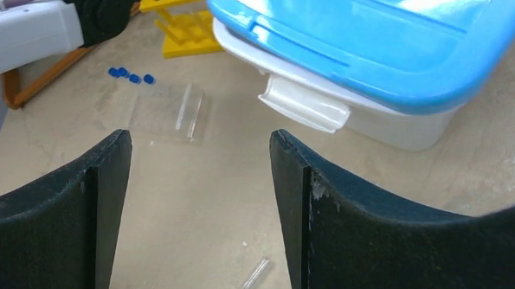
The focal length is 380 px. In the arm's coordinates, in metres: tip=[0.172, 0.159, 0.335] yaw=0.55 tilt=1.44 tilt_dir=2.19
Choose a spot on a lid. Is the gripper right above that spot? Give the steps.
Lid: pixel (400, 21)
Where the gripper would land: (350, 246)
Offset right in the image ~ 0.094 m
Offset up in the image ~ 0.123 m
Image right, in the arm's axes = (cos(yaw), sin(yaw)) = (cos(0.55), sin(0.55)) = (0.853, 0.523)
Image up, in the arm's axes = (-sin(yaw), cos(yaw)) = (-0.523, 0.853)
Move = offset right * image right + offset up * image up = 0.094 * (0.853, 0.523) + 0.123 * (-0.523, 0.853) = (0.016, 0.154) m
New position = tip + move = (0.172, 0.159) + (0.016, 0.154) = (0.188, 0.313) m
Distance to move = sqrt(0.016**2 + 0.154**2) = 0.155 m
Lined up (within 0.02 m)? 0.155 >= 0.02, so no
